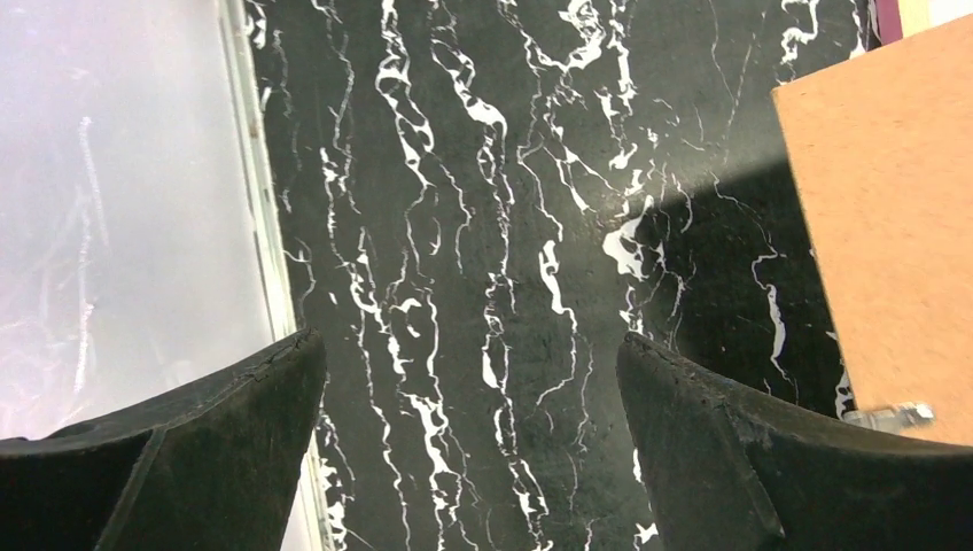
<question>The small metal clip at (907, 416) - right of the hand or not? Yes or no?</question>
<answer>yes</answer>
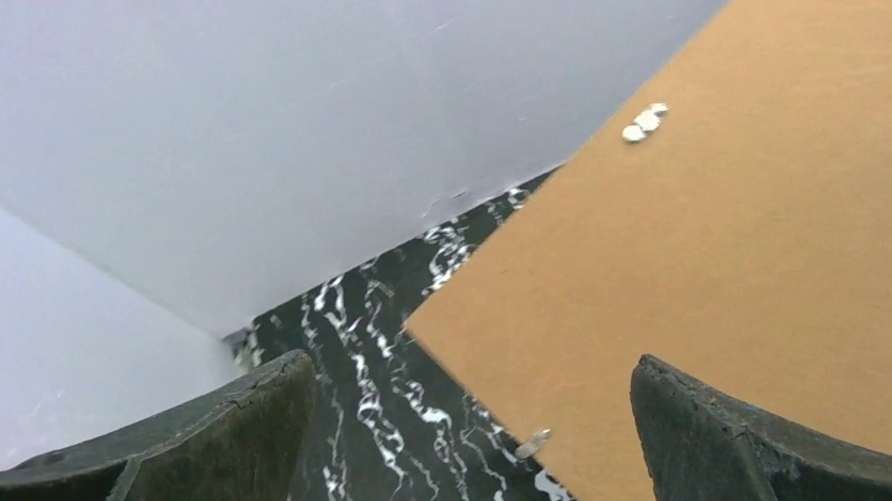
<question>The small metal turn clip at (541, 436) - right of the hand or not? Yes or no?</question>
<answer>yes</answer>
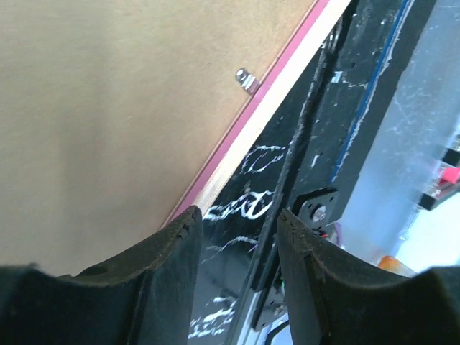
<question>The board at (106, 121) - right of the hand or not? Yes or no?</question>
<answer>no</answer>
